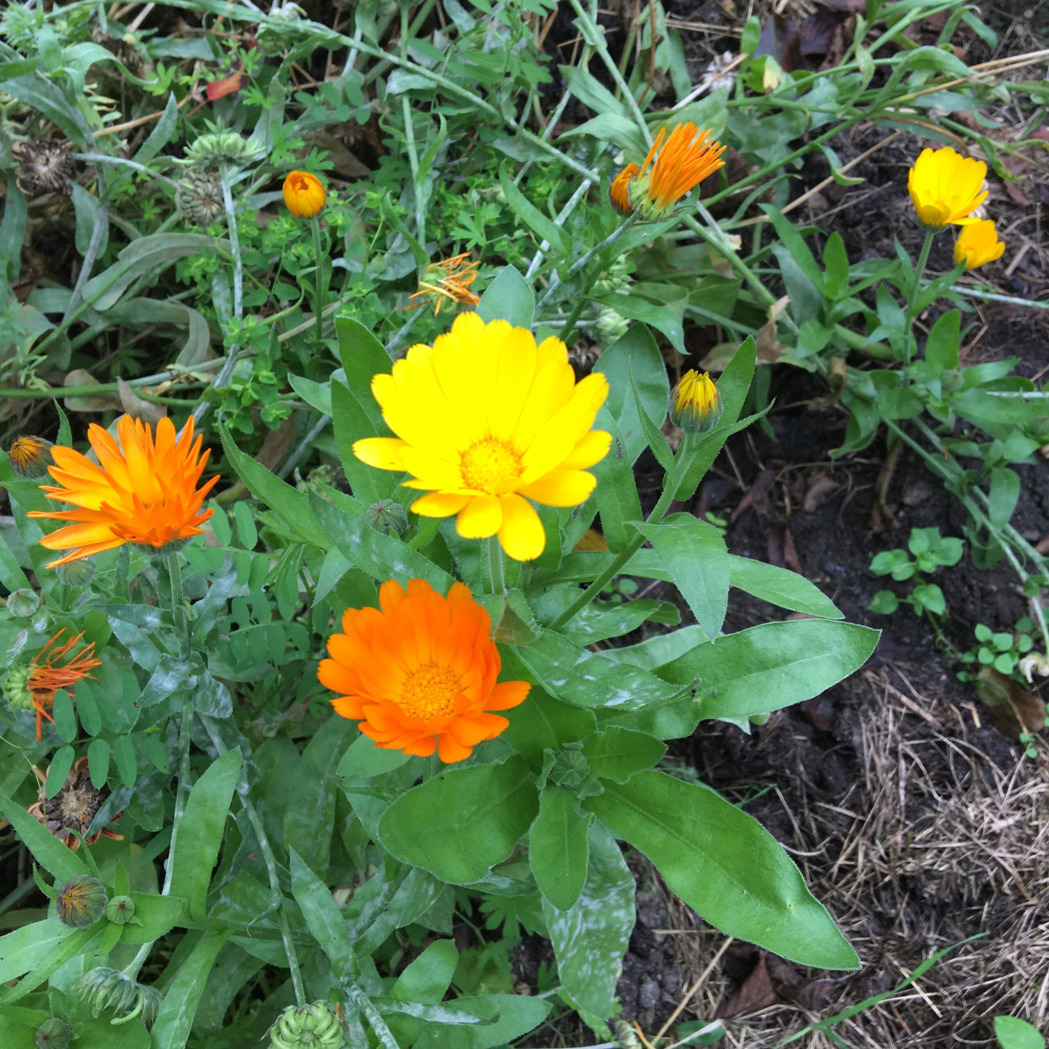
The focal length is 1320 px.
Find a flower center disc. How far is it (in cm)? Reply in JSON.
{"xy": [429, 692], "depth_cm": 38.4}
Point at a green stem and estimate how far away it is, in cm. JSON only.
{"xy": [636, 540], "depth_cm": 37.5}
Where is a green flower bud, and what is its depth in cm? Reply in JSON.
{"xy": [119, 995], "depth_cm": 37.0}
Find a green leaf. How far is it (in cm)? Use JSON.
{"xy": [725, 866], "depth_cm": 39.9}
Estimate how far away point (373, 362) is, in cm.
40.3
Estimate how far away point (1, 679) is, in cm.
40.3
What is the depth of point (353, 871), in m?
0.478
